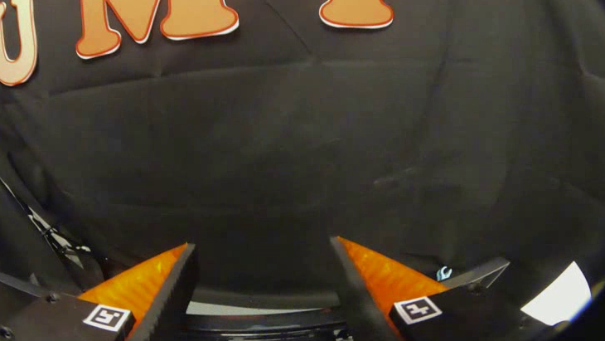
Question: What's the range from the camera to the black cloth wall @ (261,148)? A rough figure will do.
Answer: Estimated at 60 centimeters.

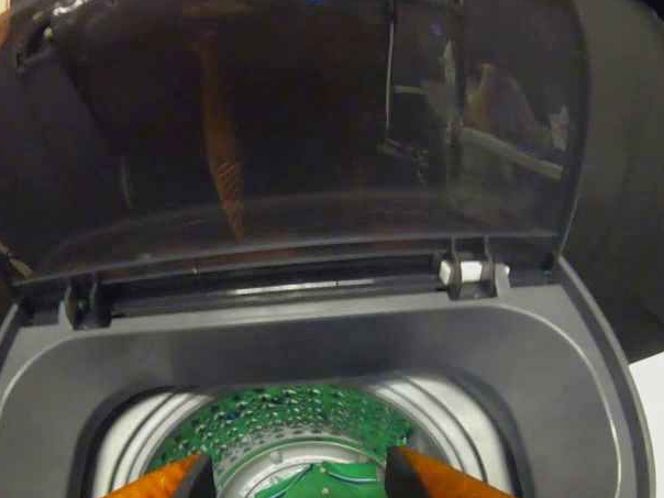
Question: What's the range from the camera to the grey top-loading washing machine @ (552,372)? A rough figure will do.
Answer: Estimated at 17 centimeters.

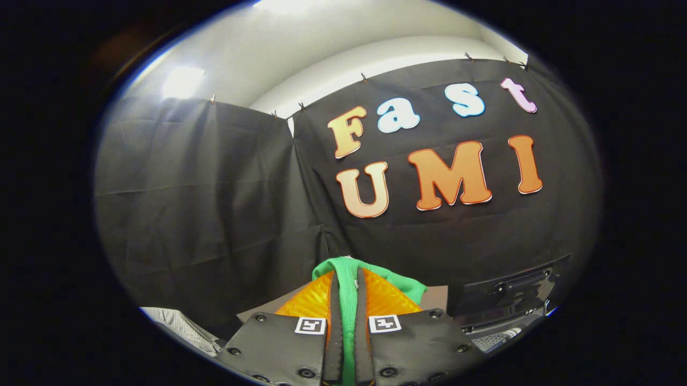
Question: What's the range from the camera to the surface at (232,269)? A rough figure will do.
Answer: Estimated at 57 centimeters.

